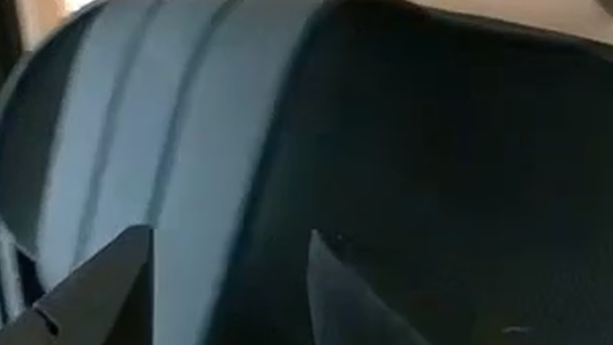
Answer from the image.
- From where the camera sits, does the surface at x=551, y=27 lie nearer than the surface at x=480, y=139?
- no
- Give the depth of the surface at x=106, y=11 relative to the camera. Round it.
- ~0.16 m
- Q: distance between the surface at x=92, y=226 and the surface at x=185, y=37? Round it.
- ~0.05 m
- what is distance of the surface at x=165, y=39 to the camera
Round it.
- ~0.13 m
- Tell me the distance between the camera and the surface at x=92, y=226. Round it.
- ~0.14 m
